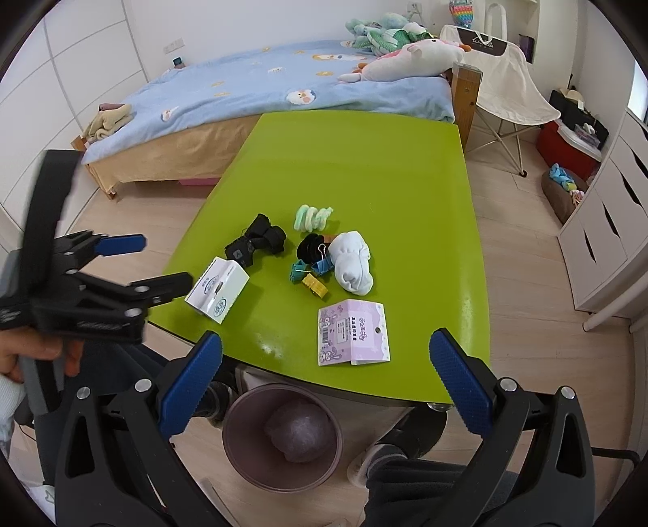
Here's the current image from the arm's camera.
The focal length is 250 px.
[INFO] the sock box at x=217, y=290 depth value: 24 cm.
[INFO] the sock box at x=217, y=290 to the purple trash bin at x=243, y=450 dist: 36 cm.
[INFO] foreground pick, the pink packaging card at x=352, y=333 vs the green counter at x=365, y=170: The pink packaging card.
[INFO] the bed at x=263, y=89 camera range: 63 cm.
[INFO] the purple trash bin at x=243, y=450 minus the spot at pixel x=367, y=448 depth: -10 cm.
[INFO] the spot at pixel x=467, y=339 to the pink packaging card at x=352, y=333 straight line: 13 cm.
